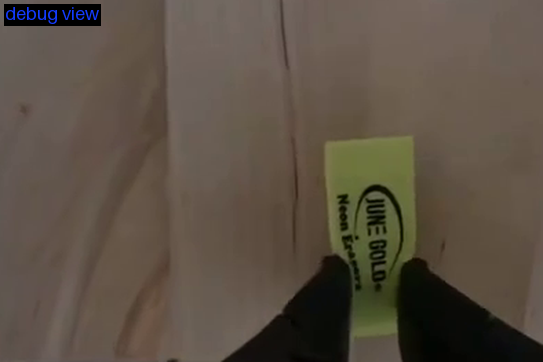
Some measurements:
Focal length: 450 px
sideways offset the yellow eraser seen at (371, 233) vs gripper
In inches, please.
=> 0.1 inches left
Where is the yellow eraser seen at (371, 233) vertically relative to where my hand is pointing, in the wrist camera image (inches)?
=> 0.6 inches up
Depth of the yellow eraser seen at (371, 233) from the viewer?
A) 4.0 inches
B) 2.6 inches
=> A
